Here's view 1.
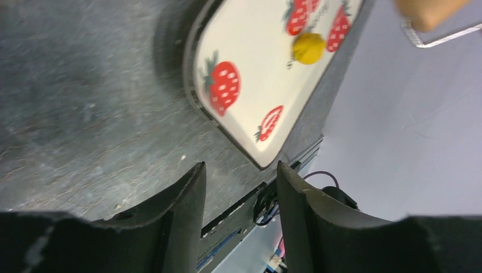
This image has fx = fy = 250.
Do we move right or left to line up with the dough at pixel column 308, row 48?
right
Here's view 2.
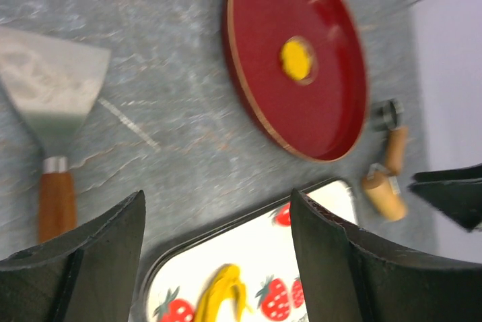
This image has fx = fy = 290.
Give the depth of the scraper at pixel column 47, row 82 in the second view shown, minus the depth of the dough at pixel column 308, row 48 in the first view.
-5 centimeters
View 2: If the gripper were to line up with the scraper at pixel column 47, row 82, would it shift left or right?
left
